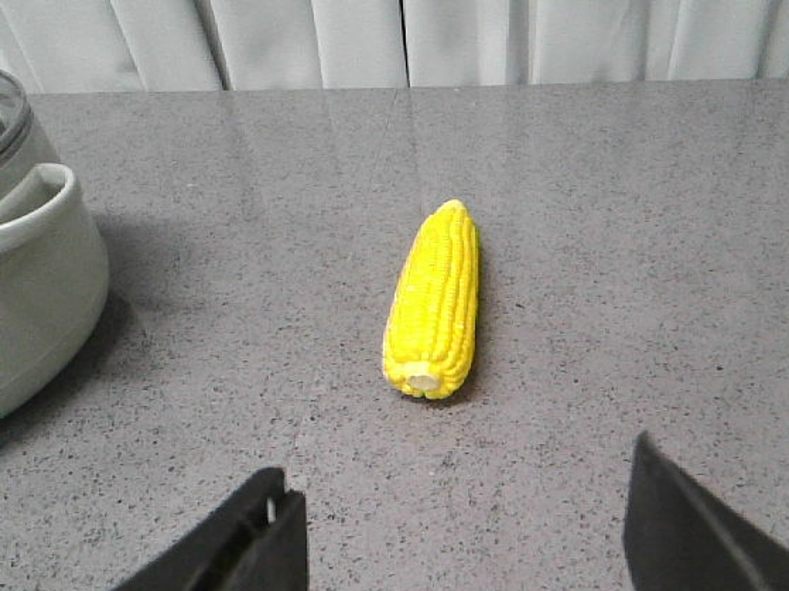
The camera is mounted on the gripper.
Edge to edge, the corn located at (429, 338) spans 0.049 m.
The camera is separated from the corn located at (429, 338) by 0.373 m.
